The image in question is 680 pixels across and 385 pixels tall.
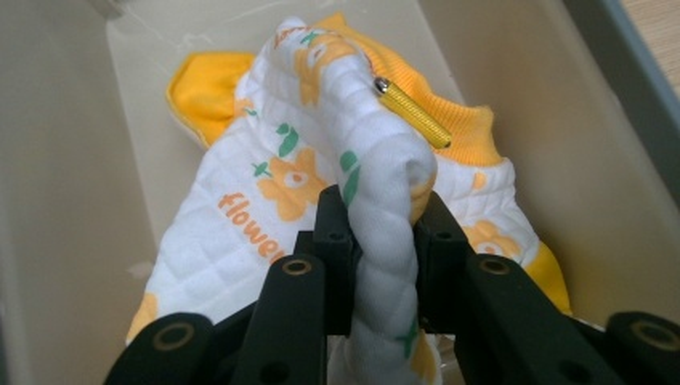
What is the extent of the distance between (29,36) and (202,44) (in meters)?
0.076

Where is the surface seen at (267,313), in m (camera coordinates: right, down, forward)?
(-0.012, 0.021, 0.058)

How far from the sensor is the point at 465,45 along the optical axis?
0.541ft

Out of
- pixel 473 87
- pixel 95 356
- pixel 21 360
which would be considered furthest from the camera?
pixel 473 87

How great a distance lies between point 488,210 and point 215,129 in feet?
0.400

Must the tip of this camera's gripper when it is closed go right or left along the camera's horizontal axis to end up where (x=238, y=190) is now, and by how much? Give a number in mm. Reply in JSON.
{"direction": "left", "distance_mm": 43}

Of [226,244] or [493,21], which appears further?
[493,21]

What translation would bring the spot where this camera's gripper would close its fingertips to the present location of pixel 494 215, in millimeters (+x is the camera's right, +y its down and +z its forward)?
(47, 2, 16)

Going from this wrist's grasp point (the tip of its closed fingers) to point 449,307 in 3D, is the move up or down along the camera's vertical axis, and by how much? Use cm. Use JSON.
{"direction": "down", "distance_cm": 2.0}

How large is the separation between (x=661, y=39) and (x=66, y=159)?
11.90 inches

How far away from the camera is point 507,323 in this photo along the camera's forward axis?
0.183 ft

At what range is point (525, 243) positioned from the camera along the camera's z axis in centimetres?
12.8

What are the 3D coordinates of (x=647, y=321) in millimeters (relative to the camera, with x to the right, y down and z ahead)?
(54, 23, 60)

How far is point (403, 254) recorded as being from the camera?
0.075m

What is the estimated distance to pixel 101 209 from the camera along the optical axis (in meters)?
0.145

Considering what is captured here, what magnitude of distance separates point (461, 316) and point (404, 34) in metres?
0.166

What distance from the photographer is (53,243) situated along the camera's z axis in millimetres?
116

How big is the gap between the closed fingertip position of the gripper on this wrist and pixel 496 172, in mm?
51

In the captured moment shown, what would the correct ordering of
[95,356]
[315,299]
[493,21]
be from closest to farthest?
[315,299]
[95,356]
[493,21]

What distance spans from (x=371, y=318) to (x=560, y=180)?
10.0 centimetres

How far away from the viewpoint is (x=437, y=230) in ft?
0.256

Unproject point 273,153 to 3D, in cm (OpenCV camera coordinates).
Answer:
(-2.2, -1.3, 12.0)

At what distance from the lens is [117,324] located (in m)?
0.132

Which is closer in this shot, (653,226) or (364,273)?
(364,273)

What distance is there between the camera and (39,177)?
0.120 meters

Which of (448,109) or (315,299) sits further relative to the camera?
(448,109)

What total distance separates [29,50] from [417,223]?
16.4 centimetres
